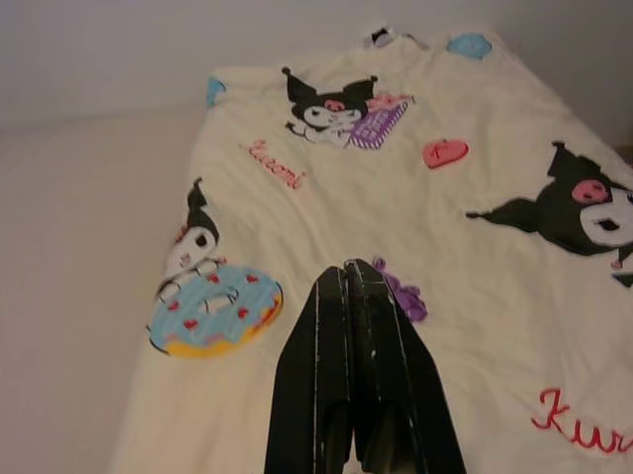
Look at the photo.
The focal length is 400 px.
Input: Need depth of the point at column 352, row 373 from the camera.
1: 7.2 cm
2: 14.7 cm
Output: 1
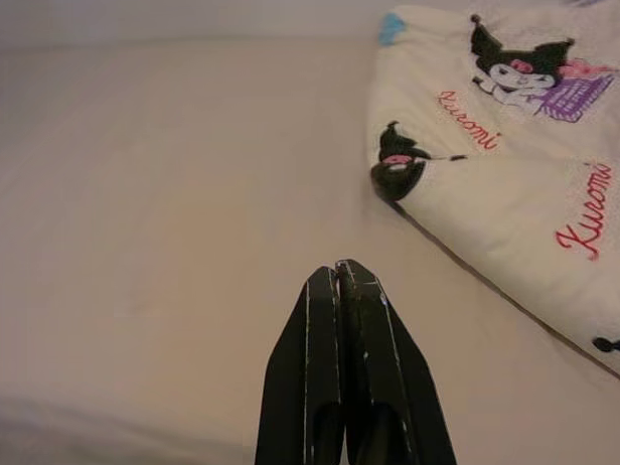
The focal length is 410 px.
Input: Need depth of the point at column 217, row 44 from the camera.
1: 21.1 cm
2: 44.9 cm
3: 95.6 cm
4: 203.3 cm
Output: 3
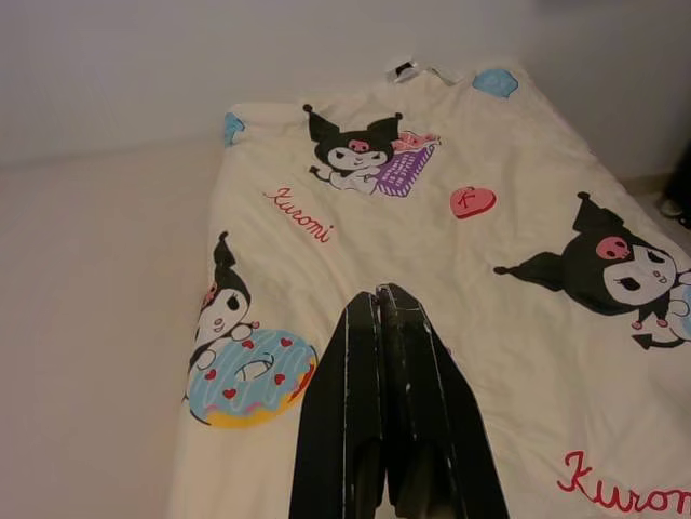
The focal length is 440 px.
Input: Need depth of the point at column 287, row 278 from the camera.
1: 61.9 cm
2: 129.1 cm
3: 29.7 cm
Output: 1
